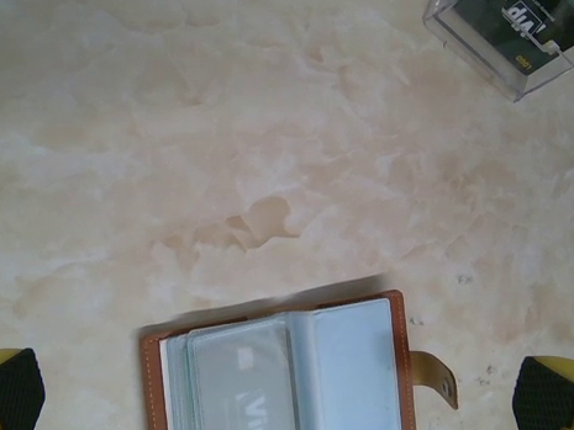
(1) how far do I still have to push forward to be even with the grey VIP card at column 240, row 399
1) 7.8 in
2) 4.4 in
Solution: 2
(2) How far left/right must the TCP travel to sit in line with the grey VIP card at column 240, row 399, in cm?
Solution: Left 2.0 cm
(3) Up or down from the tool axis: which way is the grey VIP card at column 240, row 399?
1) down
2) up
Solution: 1
